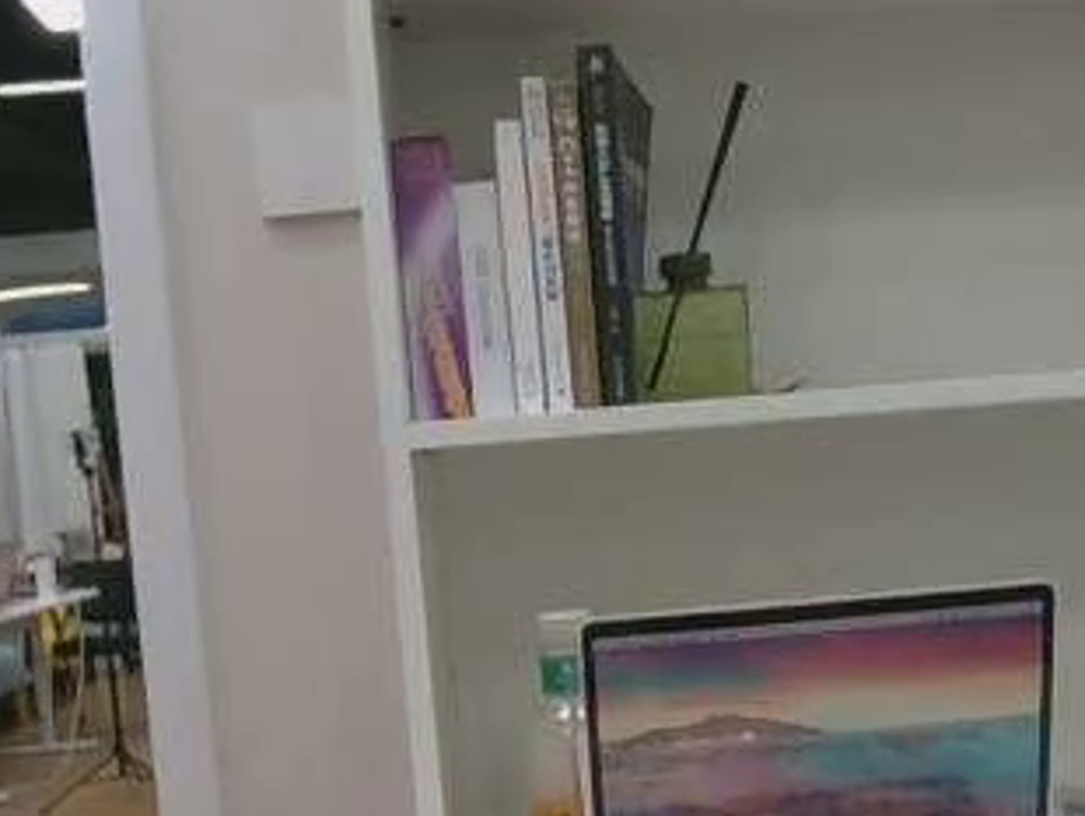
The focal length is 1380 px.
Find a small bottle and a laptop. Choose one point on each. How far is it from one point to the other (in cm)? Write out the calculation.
Small bottle: pixel (558, 800), depth ≈ 97.7 cm
Laptop: pixel (785, 751), depth ≈ 87.5 cm
Difference across the image ≈ 15.3 cm
Depth difference = 97.7 - 87.5 = 10.2 cm
Straight-line distance = √(difference across the image² + depth difference²) = √(15.3² + 10.2²) = 18.4 cm
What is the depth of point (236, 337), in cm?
117.3
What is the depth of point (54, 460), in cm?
631.9
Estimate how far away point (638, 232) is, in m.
1.117
